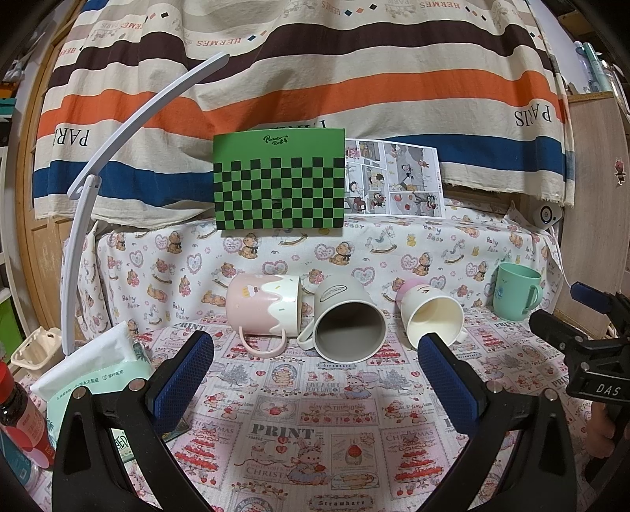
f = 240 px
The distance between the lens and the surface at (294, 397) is 0.213 meters.
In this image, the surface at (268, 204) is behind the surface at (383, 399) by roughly 0.098 meters.
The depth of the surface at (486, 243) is 0.341 meters.
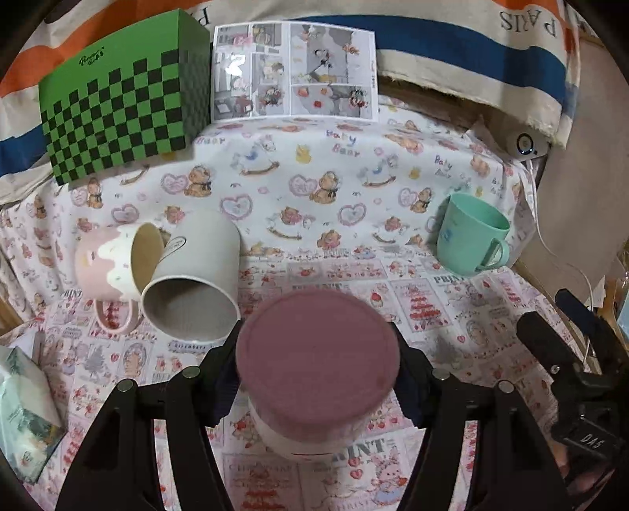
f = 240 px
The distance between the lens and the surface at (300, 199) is 0.252 meters.
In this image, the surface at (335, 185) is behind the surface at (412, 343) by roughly 0.040 meters.
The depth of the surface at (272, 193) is 0.242 meters.
